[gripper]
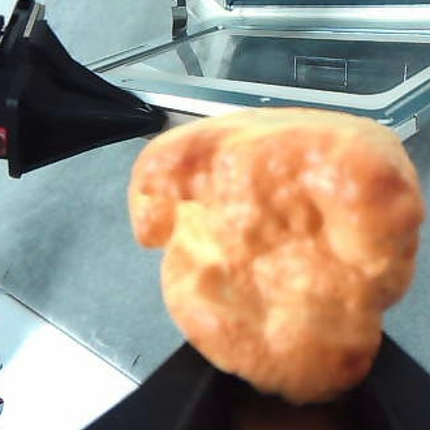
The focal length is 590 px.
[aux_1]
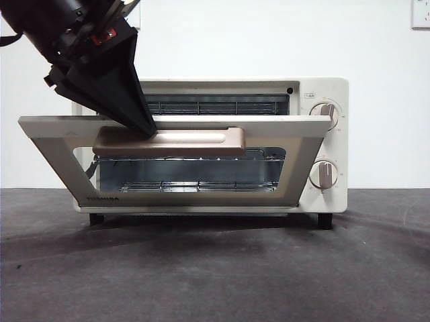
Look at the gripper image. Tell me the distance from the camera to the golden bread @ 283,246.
The estimated depth of the golden bread @ 283,246 from the camera is 8.1 cm.

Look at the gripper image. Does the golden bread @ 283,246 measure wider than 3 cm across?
yes

